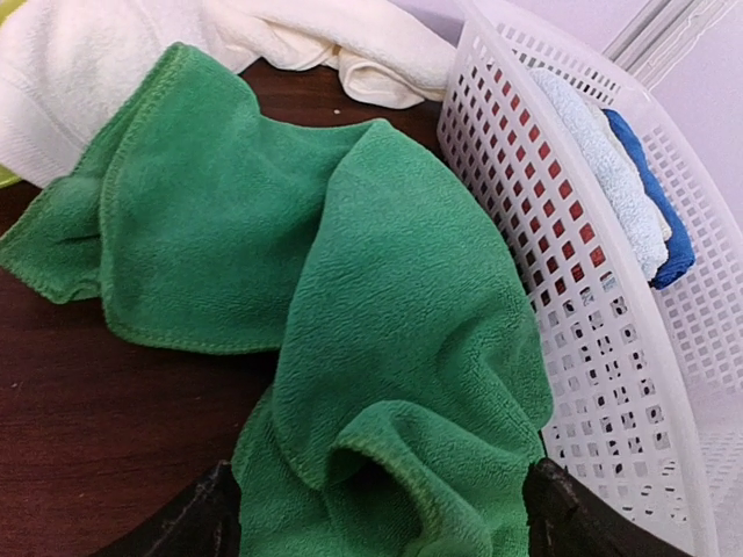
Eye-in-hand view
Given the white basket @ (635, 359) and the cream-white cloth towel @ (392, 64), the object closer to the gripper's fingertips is the white basket.
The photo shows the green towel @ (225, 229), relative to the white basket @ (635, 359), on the left.
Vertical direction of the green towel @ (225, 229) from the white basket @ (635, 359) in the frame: up
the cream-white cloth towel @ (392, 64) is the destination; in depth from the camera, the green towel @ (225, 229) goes farther
